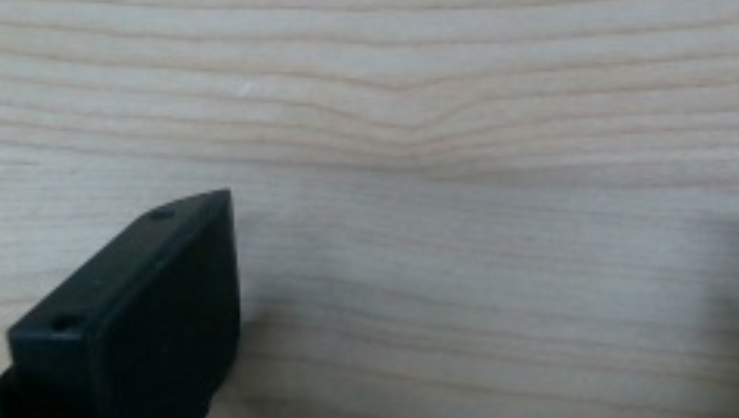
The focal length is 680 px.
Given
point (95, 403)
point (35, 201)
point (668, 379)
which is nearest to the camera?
point (95, 403)

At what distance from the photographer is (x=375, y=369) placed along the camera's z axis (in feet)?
0.341

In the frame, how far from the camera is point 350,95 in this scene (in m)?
0.127

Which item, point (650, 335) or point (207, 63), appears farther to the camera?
point (207, 63)

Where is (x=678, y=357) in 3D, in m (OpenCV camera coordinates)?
(0.047, 0.023, 0.100)

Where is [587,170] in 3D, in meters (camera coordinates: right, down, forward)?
(0.038, -0.007, 0.116)

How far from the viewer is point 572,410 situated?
3.87 inches

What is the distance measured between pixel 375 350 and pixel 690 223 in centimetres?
5.7

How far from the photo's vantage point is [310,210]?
11.7cm

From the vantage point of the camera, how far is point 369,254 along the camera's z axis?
0.113m

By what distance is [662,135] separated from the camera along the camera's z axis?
11.8 centimetres

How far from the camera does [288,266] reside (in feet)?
0.370

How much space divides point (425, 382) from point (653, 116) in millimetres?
63

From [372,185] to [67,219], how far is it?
5.2cm

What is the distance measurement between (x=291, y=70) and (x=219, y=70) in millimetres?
14

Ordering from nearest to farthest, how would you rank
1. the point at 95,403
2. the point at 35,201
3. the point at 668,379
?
the point at 95,403
the point at 668,379
the point at 35,201

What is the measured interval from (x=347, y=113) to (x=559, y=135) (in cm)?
3.9

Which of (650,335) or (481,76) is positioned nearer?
(650,335)

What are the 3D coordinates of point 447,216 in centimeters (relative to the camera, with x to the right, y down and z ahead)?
(1.3, 0.1, 11.4)

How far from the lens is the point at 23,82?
0.444 feet

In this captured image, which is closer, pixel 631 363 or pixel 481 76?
pixel 631 363

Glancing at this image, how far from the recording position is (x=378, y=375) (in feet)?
0.339
